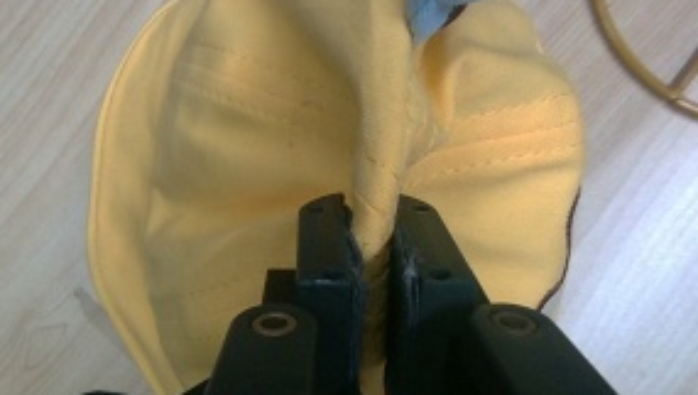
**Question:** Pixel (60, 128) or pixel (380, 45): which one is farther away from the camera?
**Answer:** Pixel (60, 128).

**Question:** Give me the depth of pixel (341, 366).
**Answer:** 8.2 cm.

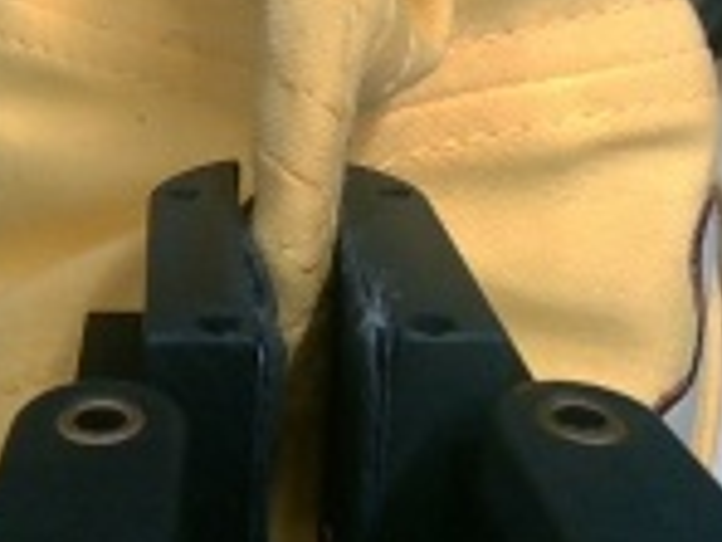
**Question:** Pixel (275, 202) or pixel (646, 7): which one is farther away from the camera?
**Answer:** Pixel (646, 7).

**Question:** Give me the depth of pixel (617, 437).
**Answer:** 7.5 cm.

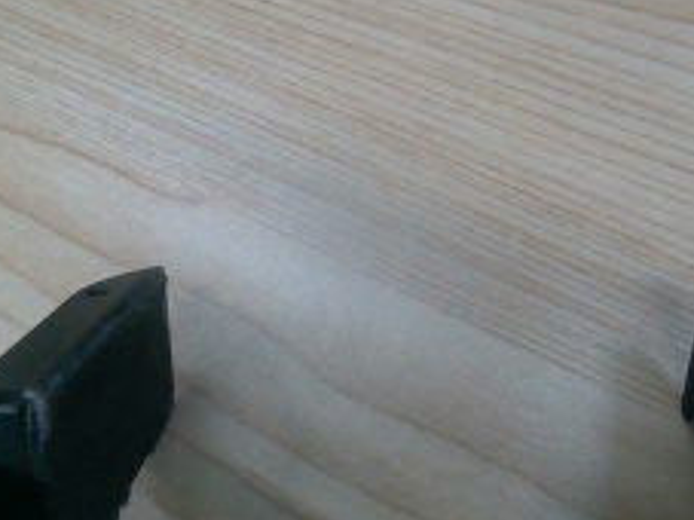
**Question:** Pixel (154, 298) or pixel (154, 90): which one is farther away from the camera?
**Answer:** Pixel (154, 90).

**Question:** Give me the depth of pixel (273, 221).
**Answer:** 11.9 cm.

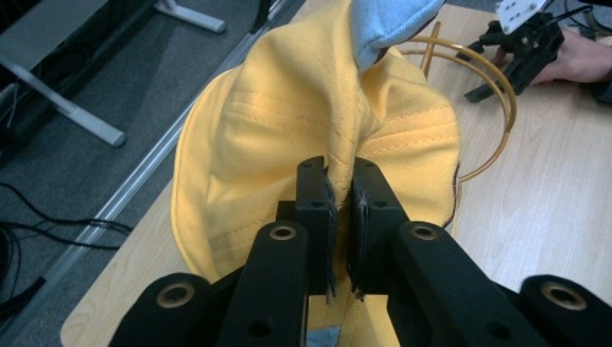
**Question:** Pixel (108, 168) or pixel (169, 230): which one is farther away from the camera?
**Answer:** Pixel (108, 168).

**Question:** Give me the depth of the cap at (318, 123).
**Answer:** 12.8 cm.

